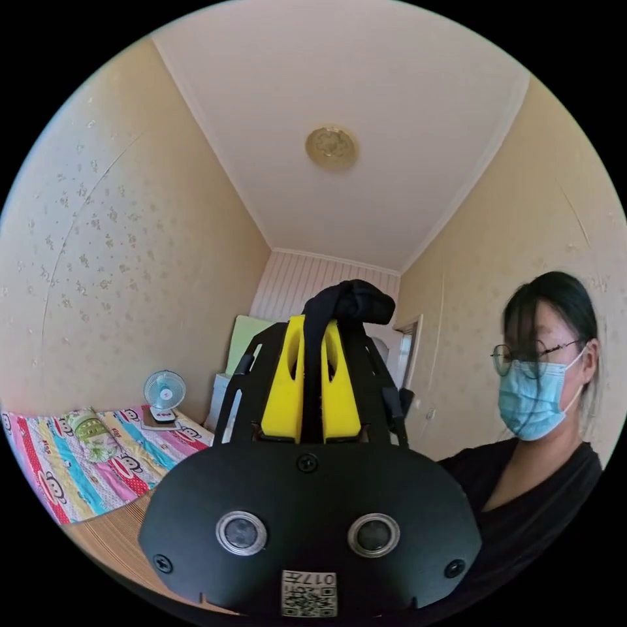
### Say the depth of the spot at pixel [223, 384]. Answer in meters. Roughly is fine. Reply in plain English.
The spot at pixel [223, 384] lies at roughly 2.8 m from the camera.

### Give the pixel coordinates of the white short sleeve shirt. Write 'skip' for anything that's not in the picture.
skip

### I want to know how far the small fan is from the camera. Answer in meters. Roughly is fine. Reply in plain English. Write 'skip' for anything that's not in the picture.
Looking through the camera, the small fan is about 1.4 m away.

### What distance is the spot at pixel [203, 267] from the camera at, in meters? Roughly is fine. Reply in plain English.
The depth of the spot at pixel [203, 267] is 2.1 m.

